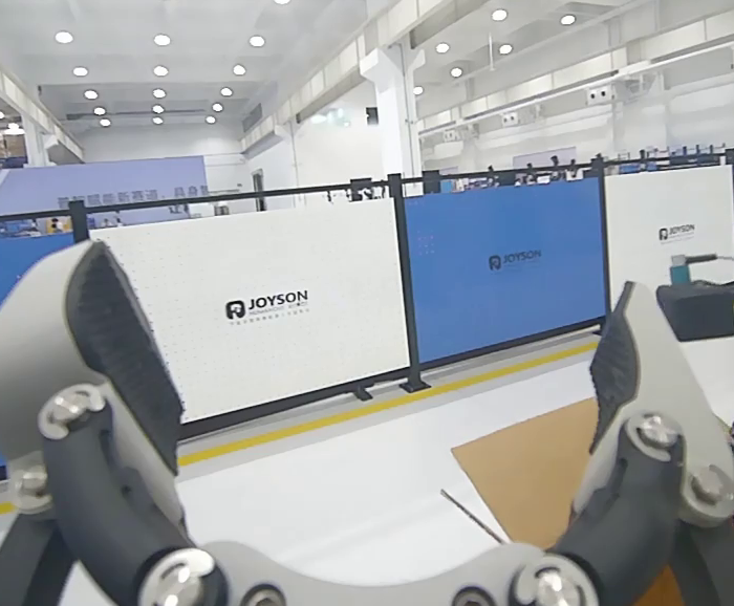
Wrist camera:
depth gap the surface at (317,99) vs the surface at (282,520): 6.06 metres
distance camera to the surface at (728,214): 3.48 metres
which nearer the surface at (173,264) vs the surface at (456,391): the surface at (173,264)
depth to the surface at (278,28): 7.59 metres
